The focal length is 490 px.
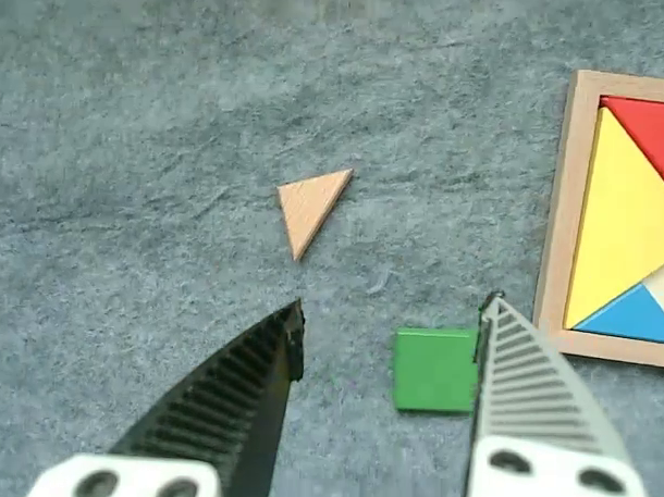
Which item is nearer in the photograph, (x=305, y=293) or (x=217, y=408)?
(x=217, y=408)

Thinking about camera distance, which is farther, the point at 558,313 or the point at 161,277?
the point at 161,277

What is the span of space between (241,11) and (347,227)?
0.11 meters

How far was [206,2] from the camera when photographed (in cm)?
22.1

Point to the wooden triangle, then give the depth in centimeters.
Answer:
(310, 206), 21.2 centimeters

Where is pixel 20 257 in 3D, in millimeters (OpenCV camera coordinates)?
(-147, 4, 232)

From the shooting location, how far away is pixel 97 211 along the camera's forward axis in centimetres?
22.8

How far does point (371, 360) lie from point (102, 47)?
0.19 metres

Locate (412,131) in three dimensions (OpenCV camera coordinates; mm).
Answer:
(35, -52, 217)

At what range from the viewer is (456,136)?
21.6 cm

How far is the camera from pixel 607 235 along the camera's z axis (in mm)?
204

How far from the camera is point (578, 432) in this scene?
80 millimetres

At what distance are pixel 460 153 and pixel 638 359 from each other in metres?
0.11

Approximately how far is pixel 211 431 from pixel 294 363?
3.6cm

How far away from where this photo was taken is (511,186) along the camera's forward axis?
0.704ft

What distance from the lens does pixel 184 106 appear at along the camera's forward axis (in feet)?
0.73

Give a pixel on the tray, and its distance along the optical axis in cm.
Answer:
[555,245], 20.6 cm

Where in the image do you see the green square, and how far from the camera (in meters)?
(435, 368), 0.211 meters

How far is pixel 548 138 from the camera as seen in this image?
0.699 ft

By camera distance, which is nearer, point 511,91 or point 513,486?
point 513,486
